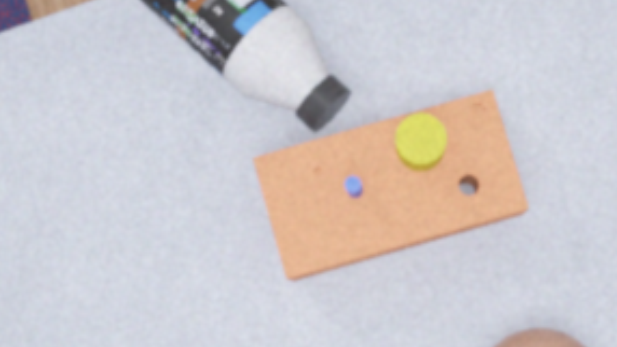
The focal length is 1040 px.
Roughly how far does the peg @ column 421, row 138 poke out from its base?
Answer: approx. 3 cm
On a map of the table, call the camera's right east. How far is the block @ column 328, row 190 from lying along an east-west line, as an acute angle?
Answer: approx. 16 deg
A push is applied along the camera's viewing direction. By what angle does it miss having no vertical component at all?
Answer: approx. 80 deg
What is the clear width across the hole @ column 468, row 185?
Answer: approx. 1 cm
